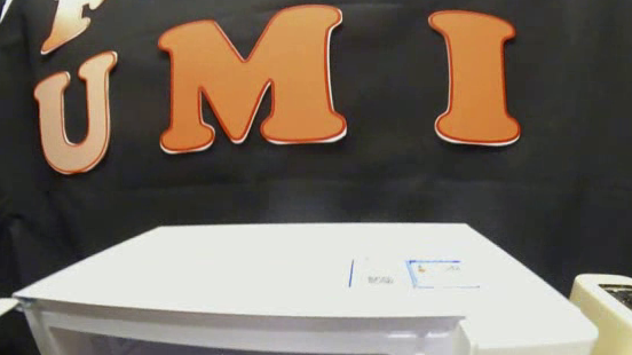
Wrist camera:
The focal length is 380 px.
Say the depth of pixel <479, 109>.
62.0 centimetres
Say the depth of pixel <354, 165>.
65.4 centimetres
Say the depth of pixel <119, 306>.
21.5 centimetres
